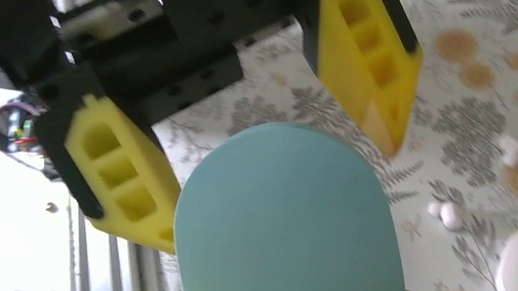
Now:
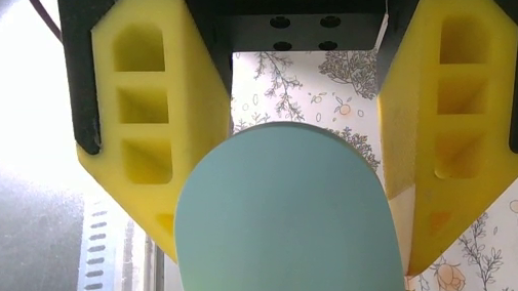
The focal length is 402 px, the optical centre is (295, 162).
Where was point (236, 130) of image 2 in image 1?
hidden
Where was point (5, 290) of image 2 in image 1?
out of view
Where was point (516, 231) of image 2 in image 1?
[411, 247]
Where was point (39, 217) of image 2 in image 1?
out of view
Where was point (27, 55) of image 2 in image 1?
out of view
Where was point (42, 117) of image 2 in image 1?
out of view
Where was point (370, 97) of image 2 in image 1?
hidden
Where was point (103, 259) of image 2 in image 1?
out of view
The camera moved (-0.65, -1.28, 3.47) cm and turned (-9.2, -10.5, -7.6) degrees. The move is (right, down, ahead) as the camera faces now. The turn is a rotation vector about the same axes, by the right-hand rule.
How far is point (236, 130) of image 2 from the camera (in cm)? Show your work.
Match in image 1: hidden, so can't triangulate
Depth ≈ 35.5 cm
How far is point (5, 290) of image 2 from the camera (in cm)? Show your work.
Match in image 1: out of view, so can't triangulate
Depth ≈ 37.6 cm
